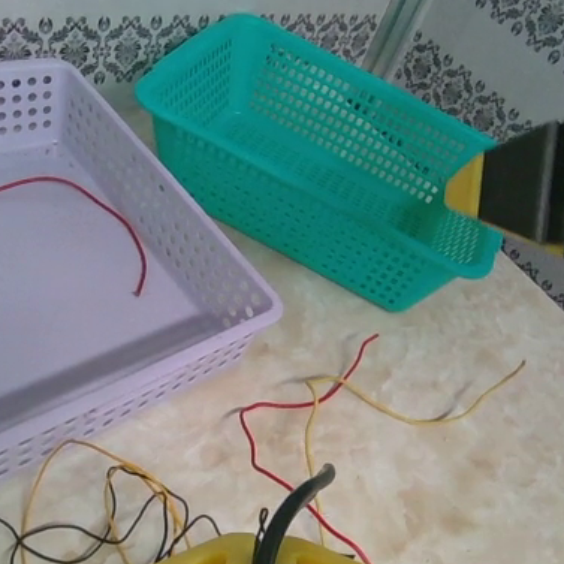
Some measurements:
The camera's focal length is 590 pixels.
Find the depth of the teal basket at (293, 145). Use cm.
around 70 cm
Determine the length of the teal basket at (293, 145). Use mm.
around 356 mm
